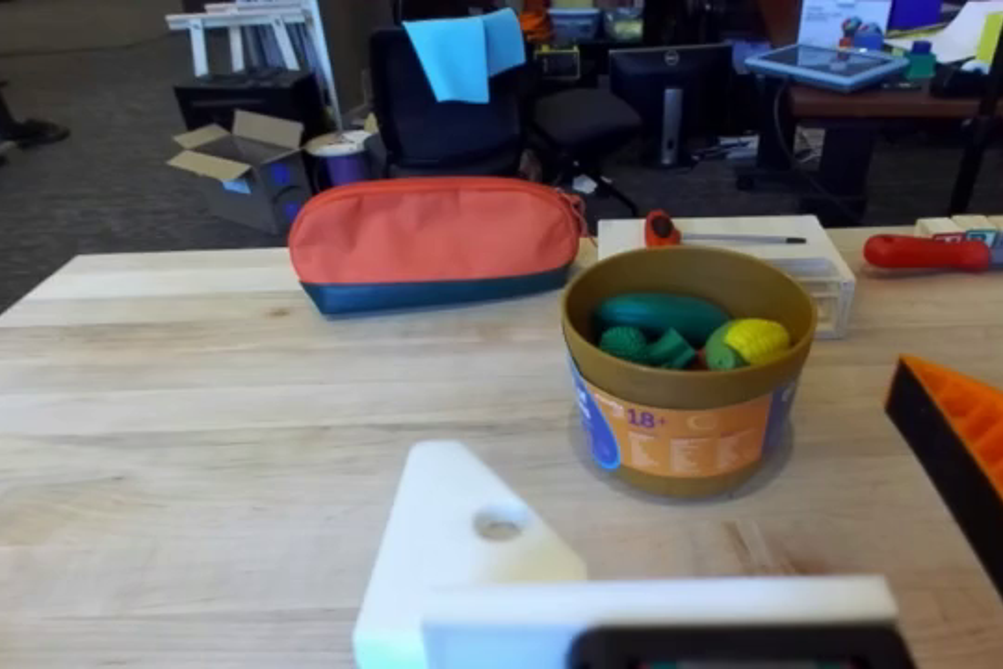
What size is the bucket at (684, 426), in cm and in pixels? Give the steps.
Actual size ≈ 15.6 cm
Edges: (684, 246), (701, 496)
Size in pixels = √((701 - 684)² + (496 - 246)²) = 251 px
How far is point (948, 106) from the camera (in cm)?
137.8
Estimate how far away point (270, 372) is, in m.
0.50
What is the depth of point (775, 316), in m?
0.41
